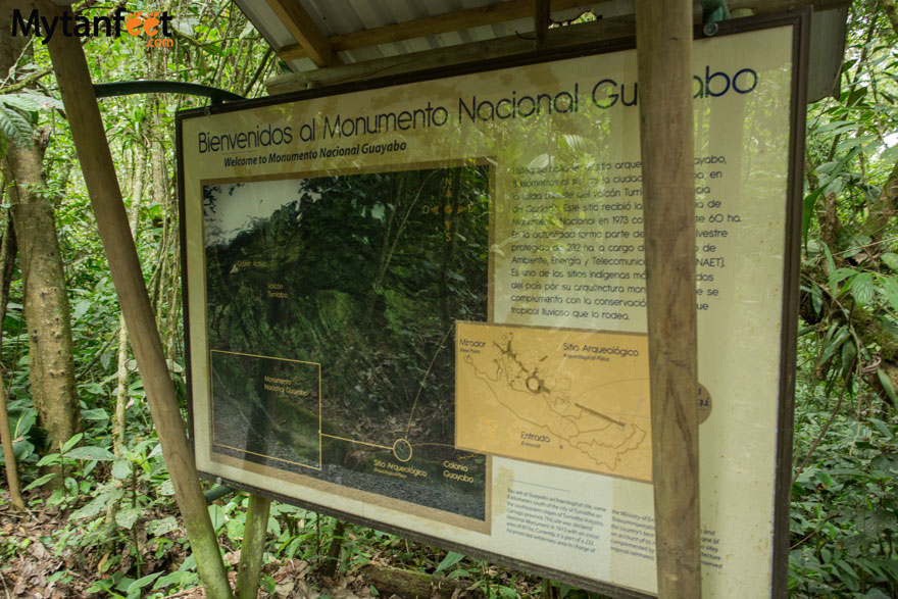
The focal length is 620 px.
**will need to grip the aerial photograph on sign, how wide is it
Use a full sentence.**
The aerial photograph on sign has a width of 0.84 m.

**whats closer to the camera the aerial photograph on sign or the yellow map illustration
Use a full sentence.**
Of the two, the aerial photograph on sign and the yellow map illustration, the one nearest the camera is the yellow map illustration.

